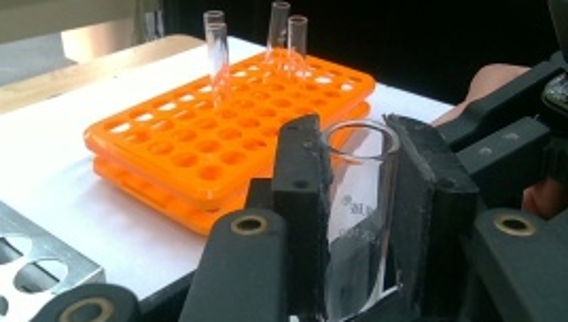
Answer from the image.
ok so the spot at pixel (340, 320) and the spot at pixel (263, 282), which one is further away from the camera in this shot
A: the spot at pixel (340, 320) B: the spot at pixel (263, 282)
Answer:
A
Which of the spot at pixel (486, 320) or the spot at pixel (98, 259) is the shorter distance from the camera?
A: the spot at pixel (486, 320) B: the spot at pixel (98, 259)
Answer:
A
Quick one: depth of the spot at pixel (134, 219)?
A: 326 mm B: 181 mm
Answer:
A
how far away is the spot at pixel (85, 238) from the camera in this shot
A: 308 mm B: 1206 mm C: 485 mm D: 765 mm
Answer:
A
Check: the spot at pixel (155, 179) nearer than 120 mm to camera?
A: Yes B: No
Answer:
B
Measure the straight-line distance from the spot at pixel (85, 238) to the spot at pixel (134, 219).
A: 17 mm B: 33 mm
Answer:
B
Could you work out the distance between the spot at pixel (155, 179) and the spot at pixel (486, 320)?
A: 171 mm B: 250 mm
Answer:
B
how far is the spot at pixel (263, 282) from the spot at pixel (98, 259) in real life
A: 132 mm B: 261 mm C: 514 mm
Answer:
B
